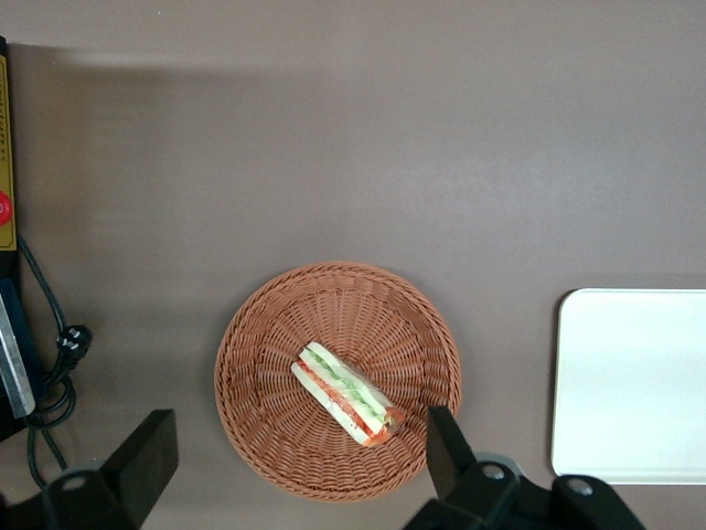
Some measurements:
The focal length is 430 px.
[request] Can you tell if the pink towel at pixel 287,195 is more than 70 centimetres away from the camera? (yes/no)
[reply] can't see any pink towel
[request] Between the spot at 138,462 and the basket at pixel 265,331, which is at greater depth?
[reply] the basket at pixel 265,331
